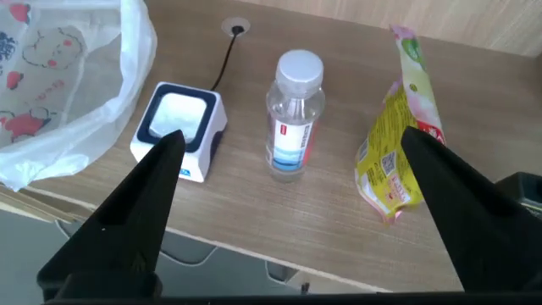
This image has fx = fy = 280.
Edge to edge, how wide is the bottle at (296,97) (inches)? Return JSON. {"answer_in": 1.9}
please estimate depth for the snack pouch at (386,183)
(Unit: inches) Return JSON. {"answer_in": 11.4}
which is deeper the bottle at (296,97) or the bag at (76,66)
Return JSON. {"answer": "bag"}
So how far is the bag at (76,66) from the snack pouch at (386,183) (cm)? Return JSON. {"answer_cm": 50.4}
